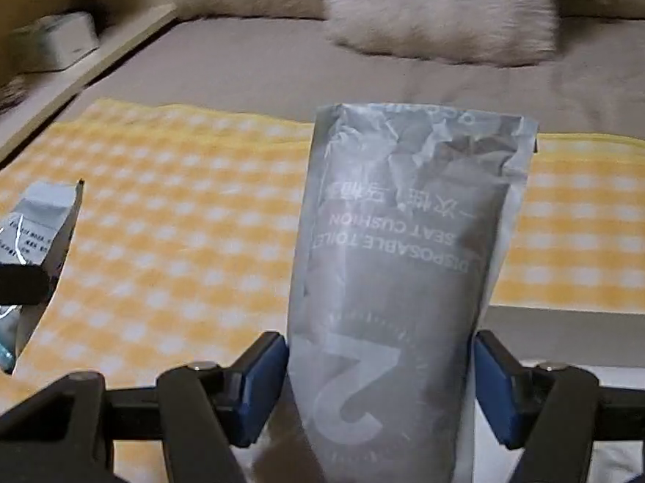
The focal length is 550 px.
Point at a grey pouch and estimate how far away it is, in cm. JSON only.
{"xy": [412, 193], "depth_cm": 13.5}
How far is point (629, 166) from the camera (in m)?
0.492
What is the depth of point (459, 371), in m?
0.134
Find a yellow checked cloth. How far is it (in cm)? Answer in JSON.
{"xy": [180, 262], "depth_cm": 48.0}
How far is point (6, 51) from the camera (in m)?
0.840
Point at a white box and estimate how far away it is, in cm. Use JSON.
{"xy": [49, 44], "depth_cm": 78.9}
